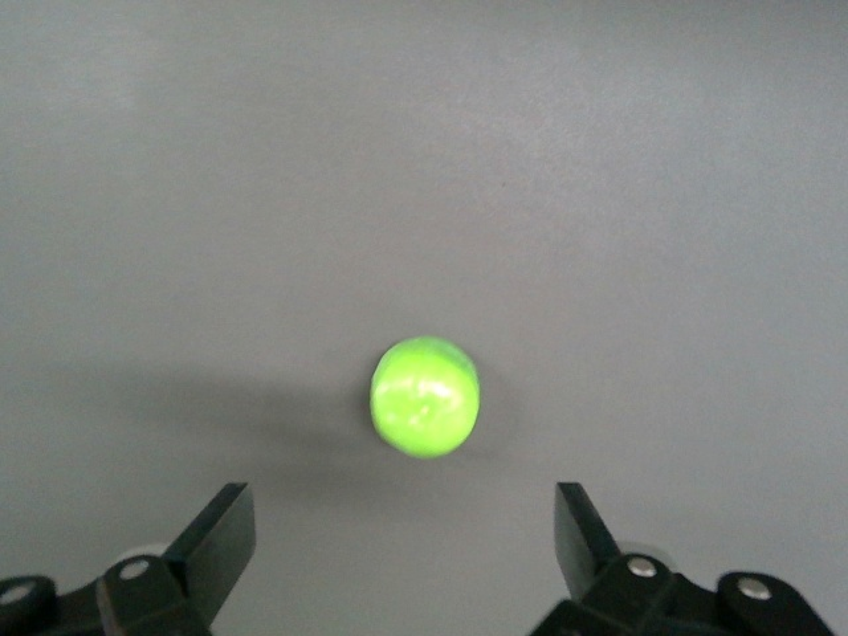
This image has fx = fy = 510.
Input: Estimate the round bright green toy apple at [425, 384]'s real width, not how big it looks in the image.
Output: I'd say 2.7 in.
